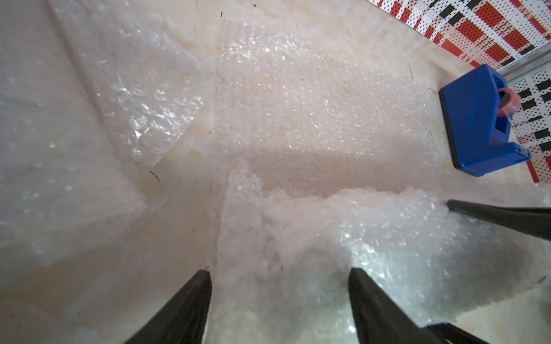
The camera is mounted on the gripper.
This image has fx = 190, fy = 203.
how far is the bubble wrap at pixel column 148, row 84 in front of gripper along the direction its pointing
A. 2.3 in
B. 0.6 in
C. 1.2 in
Answer:
A
sideways + vertical offset from gripper axis to the bubble wrap at pixel column 148, row 84
A. 3.0 in right / 3.1 in up
B. 3.0 in left / 3.1 in up
C. 3.0 in right / 3.1 in down
D. 3.0 in left / 3.1 in down
Answer:
B
